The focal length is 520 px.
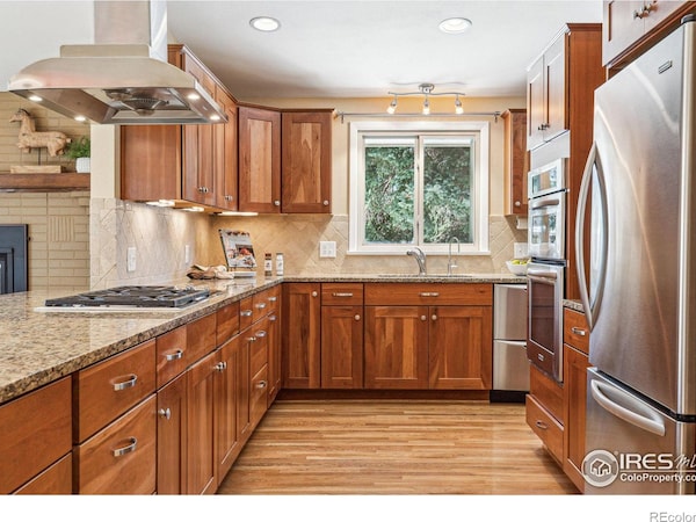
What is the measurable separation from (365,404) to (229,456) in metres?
1.60

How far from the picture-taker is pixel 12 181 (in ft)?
15.2

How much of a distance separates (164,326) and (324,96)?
3355 millimetres

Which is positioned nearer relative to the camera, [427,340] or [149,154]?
[149,154]

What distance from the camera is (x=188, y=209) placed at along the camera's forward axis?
12.4 feet

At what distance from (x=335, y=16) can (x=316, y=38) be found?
1.09 ft

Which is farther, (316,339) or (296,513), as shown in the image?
(316,339)

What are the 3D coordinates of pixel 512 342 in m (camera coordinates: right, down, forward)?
(1.20, 0.60, 3.80)

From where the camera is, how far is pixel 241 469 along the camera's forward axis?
8.54ft

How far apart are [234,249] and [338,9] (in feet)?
6.01

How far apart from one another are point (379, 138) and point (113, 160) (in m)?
2.43

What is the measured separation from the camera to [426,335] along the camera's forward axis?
151 inches

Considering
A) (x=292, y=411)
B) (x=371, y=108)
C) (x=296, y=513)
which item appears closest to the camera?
(x=296, y=513)

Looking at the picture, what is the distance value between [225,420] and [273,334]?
124cm

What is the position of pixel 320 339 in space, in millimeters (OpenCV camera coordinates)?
(-204, 587, 3893)

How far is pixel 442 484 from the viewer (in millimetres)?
2443

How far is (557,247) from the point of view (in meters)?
2.51

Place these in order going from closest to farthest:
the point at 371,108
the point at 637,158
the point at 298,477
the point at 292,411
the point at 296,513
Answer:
the point at 296,513 → the point at 637,158 → the point at 298,477 → the point at 292,411 → the point at 371,108

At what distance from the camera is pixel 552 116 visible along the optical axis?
2620mm

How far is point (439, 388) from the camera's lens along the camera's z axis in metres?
3.85

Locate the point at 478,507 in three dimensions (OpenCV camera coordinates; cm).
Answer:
(14, 26, 55)

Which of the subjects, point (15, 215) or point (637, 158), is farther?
point (15, 215)

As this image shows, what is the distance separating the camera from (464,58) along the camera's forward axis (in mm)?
3618
